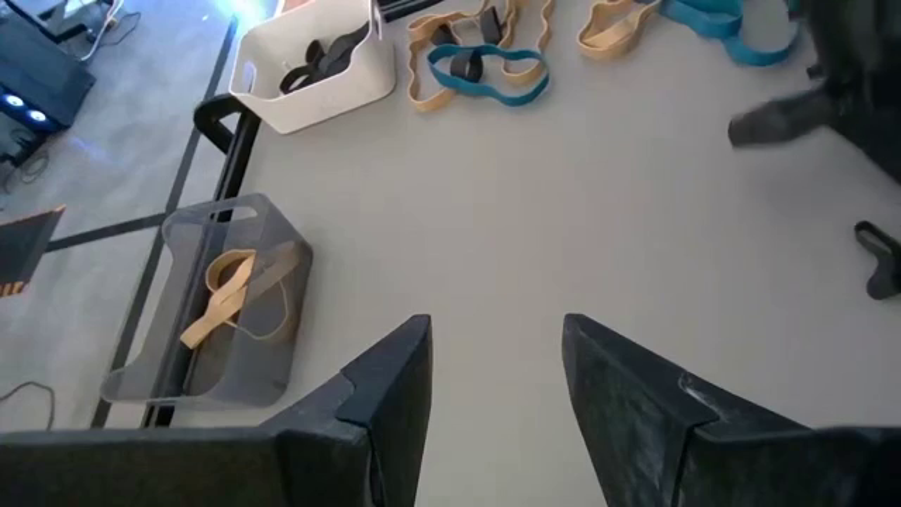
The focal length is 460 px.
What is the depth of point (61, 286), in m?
2.08
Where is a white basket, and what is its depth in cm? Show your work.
Position in the image: (276, 41)
Edge pixels: (231, 93), (382, 35)
Apparent span = √((382 - 231)² + (93 - 35)²) = 162 px
Real span ≈ 20.3 cm
Depth = focal length · real span / apparent span = 460 · 20.3 / 162 = 57.6 cm
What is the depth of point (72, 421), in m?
1.68
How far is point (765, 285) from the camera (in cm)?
32.8
